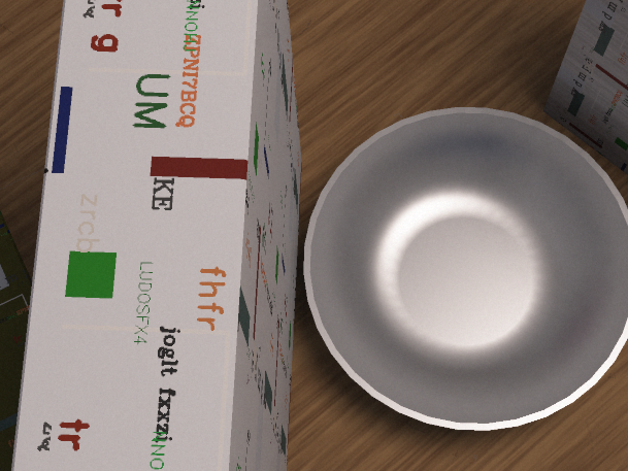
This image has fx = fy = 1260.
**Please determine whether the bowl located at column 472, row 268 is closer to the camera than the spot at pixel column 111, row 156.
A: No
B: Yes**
A

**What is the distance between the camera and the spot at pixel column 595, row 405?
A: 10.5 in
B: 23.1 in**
B

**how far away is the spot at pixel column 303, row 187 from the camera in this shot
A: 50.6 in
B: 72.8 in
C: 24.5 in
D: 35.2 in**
C

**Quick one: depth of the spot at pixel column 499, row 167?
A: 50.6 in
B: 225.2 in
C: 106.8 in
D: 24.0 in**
D

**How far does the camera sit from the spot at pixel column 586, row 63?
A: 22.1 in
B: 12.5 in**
A

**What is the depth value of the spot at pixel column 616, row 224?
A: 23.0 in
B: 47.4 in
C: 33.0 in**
A

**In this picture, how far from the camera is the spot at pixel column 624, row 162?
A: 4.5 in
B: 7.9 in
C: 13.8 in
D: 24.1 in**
D

